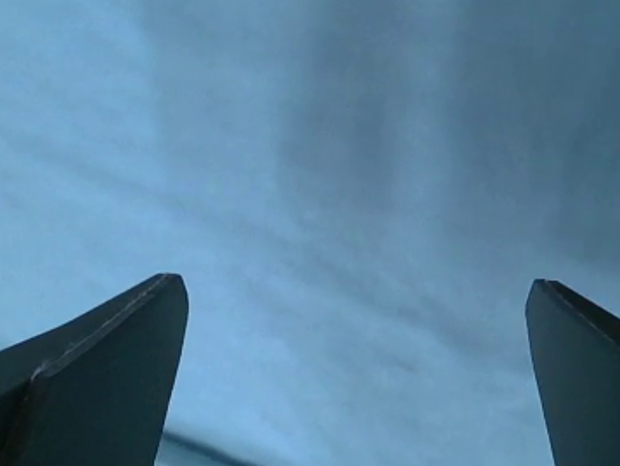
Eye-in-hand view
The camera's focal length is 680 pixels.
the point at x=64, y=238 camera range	25.1 centimeters
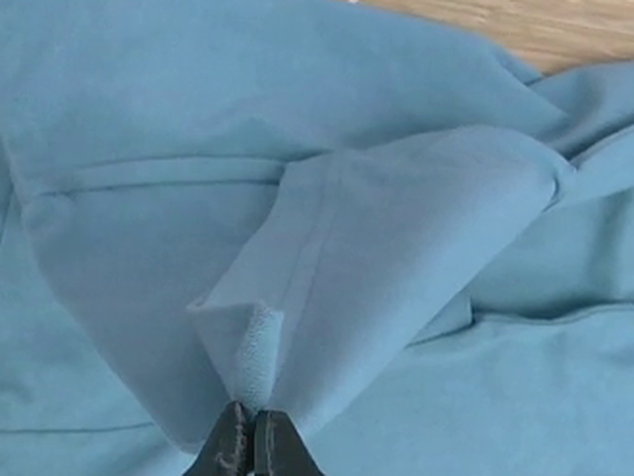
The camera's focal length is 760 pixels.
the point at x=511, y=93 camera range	37.5 centimeters
